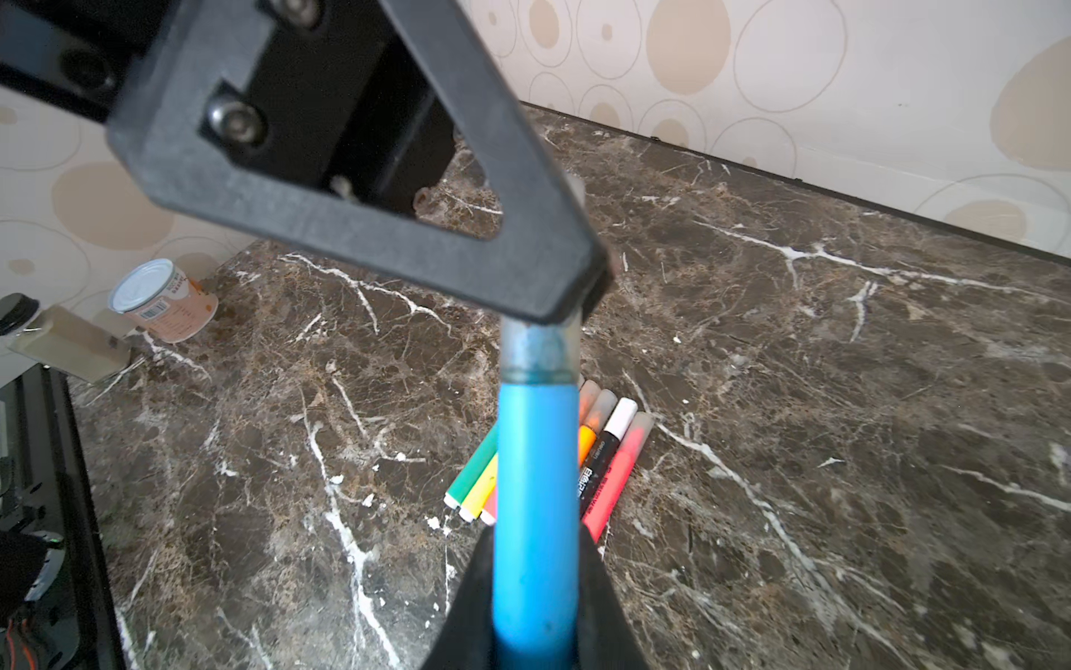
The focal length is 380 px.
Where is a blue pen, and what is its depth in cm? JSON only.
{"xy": [535, 511], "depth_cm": 6.3}
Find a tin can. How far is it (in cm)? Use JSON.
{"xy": [162, 301], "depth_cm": 42.7}
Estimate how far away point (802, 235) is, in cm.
38.1
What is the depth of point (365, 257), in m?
0.06
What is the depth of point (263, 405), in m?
0.39
